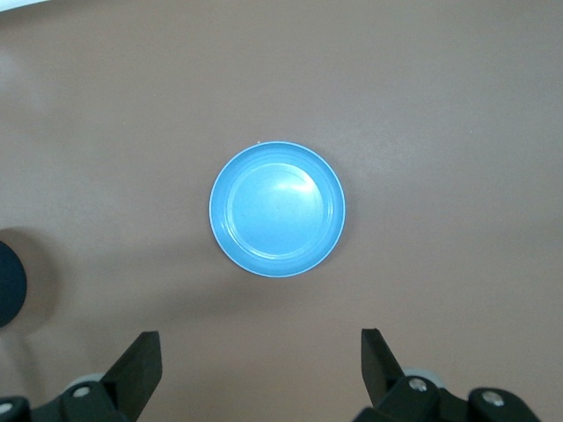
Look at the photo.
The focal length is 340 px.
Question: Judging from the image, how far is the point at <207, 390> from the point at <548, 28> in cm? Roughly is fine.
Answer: 74

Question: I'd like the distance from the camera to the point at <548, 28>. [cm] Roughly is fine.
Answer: 48

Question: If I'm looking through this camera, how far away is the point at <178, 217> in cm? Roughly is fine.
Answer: 52

